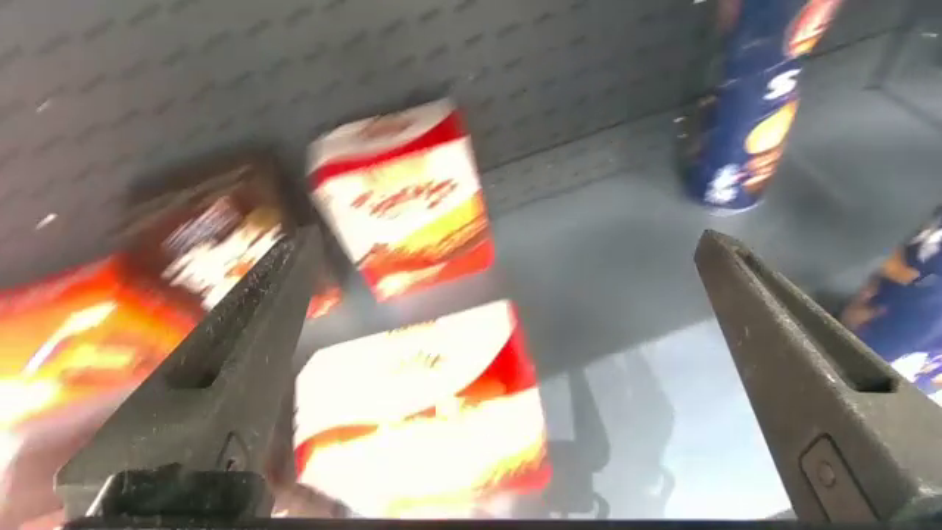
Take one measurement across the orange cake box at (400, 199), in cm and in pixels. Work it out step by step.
Real size ≈ 14.0 cm
Endpoints: (376, 117), (426, 285)
Apparent size = √((426 − 376)² + (285 − 117)²) = 175 px
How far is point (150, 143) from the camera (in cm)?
32.0
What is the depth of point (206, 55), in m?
0.286
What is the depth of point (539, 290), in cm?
37.3
